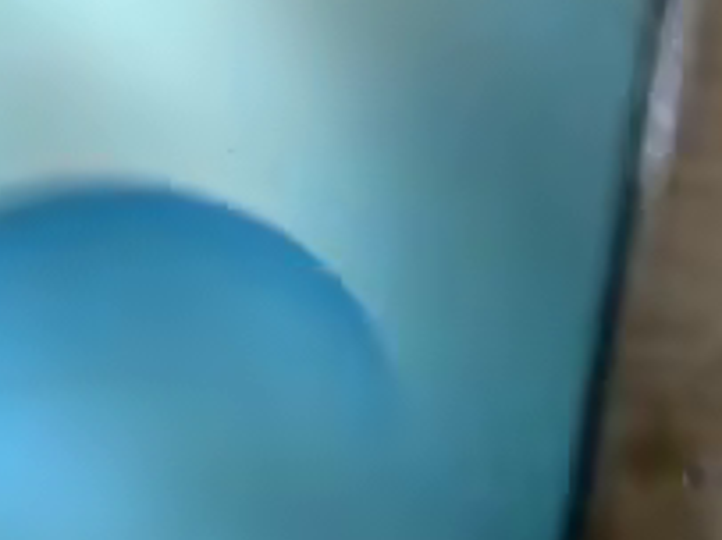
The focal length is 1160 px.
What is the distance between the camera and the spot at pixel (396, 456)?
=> The spot at pixel (396, 456) sits about 9 centimeters away.
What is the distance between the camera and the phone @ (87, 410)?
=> The phone @ (87, 410) sits about 8 centimeters away.
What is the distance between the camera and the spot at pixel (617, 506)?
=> The spot at pixel (617, 506) sits about 10 centimeters away.
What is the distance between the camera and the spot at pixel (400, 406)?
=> The spot at pixel (400, 406) sits about 9 centimeters away.
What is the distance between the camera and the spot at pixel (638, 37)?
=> The spot at pixel (638, 37) sits about 8 centimeters away.
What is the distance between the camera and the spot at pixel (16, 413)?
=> The spot at pixel (16, 413) sits about 8 centimeters away.
